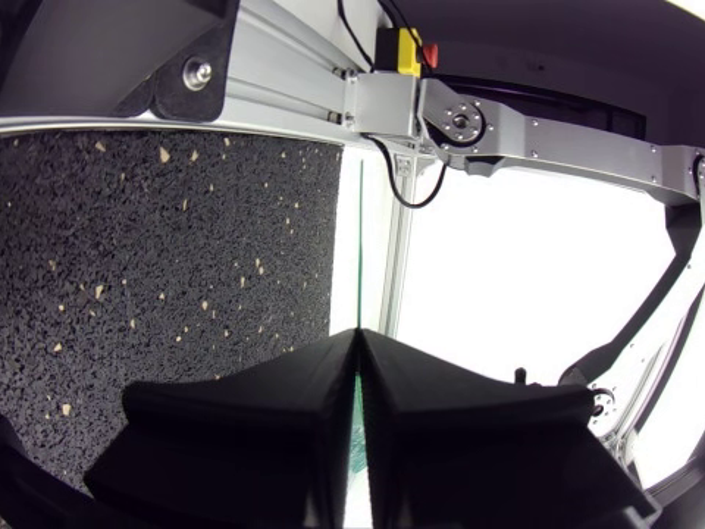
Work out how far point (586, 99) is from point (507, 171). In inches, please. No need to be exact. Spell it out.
Ninety-four inches.
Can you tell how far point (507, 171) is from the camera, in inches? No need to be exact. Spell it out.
Twenty-five inches.
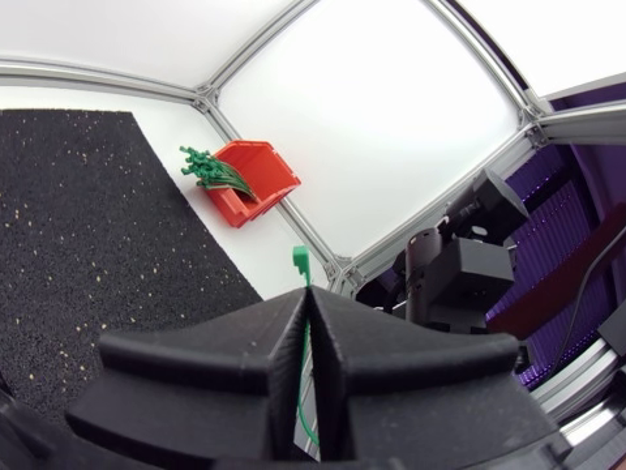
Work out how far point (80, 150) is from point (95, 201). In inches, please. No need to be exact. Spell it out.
Four inches.
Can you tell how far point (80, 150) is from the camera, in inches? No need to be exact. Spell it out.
Thirteen inches.
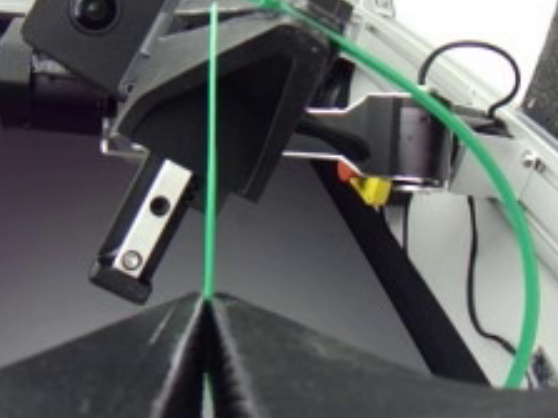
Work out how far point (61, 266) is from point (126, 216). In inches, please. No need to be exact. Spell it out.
Sixty-five inches.
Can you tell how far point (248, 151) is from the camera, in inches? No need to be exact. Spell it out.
Six inches.
